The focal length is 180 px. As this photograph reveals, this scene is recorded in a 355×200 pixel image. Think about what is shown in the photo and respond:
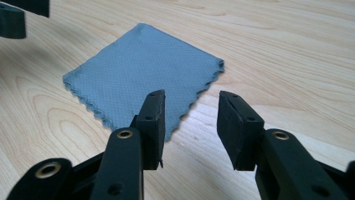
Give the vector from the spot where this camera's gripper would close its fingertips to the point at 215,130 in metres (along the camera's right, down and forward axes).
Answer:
(0.022, 0.018, 0.034)

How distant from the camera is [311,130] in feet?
0.455

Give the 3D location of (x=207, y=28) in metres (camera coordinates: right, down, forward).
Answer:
(0.037, -0.088, 0.225)

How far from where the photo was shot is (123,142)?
65 millimetres

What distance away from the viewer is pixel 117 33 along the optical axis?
236mm

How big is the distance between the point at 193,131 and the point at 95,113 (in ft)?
0.295

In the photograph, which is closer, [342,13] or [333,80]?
[333,80]

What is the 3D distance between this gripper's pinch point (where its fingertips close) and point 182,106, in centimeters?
4.6

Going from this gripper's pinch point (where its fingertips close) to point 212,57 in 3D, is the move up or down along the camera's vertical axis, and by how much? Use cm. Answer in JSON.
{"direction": "up", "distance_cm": 5.1}

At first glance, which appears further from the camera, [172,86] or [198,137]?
[172,86]

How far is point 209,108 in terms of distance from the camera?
158 millimetres

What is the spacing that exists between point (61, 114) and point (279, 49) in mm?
228

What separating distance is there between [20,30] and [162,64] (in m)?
0.120

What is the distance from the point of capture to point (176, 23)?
0.779ft

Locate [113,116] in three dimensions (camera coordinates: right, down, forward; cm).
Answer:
(-5.6, 1.4, 15.9)

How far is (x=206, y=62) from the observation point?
0.184m

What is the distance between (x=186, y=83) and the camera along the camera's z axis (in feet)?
0.567

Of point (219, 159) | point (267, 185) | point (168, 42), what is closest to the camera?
point (267, 185)

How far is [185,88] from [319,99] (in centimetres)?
11.5

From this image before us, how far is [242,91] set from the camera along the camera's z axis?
0.544 feet

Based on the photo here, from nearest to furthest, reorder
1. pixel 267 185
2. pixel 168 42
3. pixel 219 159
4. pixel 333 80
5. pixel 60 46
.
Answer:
1. pixel 267 185
2. pixel 219 159
3. pixel 333 80
4. pixel 168 42
5. pixel 60 46

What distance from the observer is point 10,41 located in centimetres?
25.0

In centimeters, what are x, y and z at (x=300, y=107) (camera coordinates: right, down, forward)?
(10.3, 0.6, 15.1)

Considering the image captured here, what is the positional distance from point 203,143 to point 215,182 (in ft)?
0.095

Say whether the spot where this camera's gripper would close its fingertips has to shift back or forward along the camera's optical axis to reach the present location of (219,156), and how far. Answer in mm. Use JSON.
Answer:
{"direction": "forward", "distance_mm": 21}

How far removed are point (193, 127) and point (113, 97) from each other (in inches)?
3.20

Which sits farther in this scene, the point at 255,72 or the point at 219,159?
the point at 255,72
